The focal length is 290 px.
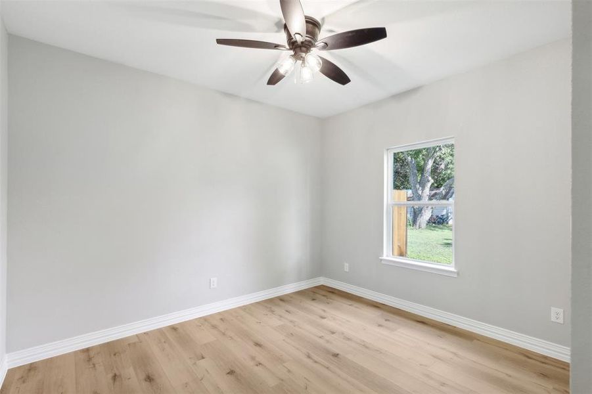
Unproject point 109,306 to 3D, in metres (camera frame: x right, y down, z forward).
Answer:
(-1.75, 1.03, 2.69)

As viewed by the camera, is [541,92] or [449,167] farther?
[449,167]

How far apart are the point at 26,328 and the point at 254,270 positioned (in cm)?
217

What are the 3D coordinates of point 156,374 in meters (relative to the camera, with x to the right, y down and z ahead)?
(-1.05, 1.34, 2.15)

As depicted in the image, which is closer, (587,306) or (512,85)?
(587,306)

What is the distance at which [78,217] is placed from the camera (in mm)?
2551

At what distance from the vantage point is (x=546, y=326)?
7.92ft

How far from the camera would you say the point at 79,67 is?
2.57m

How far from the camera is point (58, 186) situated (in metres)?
2.46

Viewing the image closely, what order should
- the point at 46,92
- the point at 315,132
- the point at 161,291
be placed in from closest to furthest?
the point at 46,92 → the point at 161,291 → the point at 315,132

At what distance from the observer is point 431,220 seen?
10.8 ft

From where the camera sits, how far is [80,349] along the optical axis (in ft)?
8.25

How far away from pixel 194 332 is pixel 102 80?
2573 mm

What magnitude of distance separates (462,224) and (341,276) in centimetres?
185

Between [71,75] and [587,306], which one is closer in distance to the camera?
[587,306]

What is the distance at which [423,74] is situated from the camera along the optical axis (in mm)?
2979

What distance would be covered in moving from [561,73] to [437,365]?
2.57 meters

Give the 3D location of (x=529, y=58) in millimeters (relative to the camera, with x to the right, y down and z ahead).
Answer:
(2051, -1216, 2516)

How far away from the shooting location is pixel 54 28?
7.30 ft

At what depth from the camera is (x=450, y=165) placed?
3127mm

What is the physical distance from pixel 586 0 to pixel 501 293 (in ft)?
9.11

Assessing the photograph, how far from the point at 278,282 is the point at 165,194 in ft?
6.25

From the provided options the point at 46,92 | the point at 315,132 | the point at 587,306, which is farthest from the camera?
the point at 315,132
